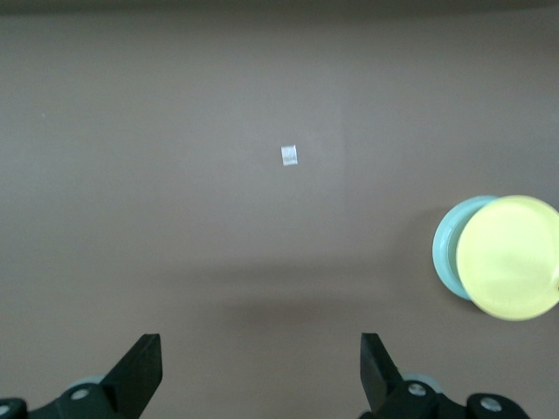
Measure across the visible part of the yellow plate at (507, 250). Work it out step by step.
Physical size ≈ 17.4 cm
Edge pixels: (507, 196), (507, 319)
Apparent size = 319 - 196 = 123 px
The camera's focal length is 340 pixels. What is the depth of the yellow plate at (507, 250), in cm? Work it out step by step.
Distance = focal length · physical size / apparent size = 340 · 17.4 / 123 = 48.1 cm
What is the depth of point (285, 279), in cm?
57.5
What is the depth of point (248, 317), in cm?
58.0
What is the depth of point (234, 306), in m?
0.579
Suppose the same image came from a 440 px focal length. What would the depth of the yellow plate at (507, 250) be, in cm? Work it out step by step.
Distance = focal length · physical size / apparent size = 440 · 17.4 / 123 = 62.2 cm
